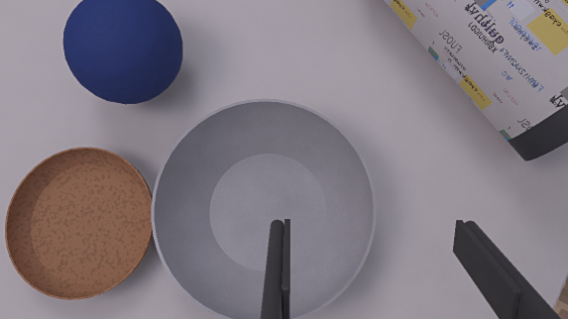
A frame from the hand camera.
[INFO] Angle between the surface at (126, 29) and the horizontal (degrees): 23 degrees
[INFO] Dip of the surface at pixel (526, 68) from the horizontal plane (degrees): 36 degrees
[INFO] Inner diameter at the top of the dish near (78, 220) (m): 0.086 metres
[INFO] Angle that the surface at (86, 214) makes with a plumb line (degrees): 90 degrees
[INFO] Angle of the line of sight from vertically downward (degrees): 11 degrees
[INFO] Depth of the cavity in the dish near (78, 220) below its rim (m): 0.014 metres
